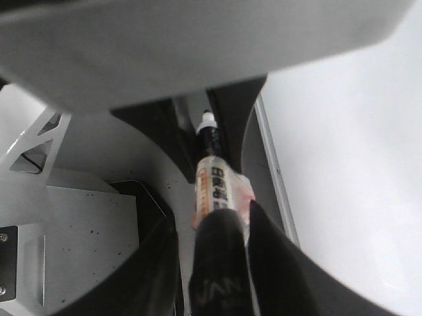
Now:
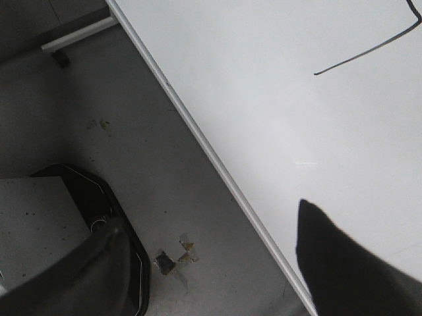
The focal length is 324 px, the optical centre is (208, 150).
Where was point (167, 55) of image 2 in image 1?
[290, 141]
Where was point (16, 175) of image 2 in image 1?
[100, 176]
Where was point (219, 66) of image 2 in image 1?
[352, 183]
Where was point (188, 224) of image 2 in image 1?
hidden
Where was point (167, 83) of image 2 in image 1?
[278, 169]
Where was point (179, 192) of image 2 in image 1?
hidden
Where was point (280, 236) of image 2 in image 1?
out of view
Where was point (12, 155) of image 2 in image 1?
[104, 156]
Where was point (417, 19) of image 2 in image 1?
out of view
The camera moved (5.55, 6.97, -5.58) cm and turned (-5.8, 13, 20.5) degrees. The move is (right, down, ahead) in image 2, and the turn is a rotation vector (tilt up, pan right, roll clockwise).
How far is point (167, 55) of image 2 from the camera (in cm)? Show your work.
Same point in image 1: (290, 141)
Lens distortion: small
Corrected for the turn = (290, 141) rotated by (5.8, -13, -20.5) degrees = (203, 94)
Disparity in y = 94 − 55 = 39 px
Pixels from centre = 94 − 150 = -56 px
Depth = (focal length × move down − pixels from centre × move ahead) ÷ disparity = (324 × 6.97 − (-56) × (-5.58)) ÷ 39 = (2258.28 − 312.48) ÷ 39 = 1945.8 ÷ 39 = 49.9 cm
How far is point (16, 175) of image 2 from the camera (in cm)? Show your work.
Same point in image 1: (100, 176)
Lens distortion: small
Corrected for the turn = (100, 176) rotated by (5.8, -13, -20.5) degrees = (25, 198)
Disparity in y = 198 − 175 = 23 px
Pixels from centre = 198 − 150 = 48 px
Depth = (focal length × move down − pixels from centre × move ahead) ÷ disparity = (324 × 6.97 − 48 × (-5.58)) ÷ 23 = (2258.28 − (-267.84)) ÷ 23 = 2526.12 ÷ 23 = 109.8 cm
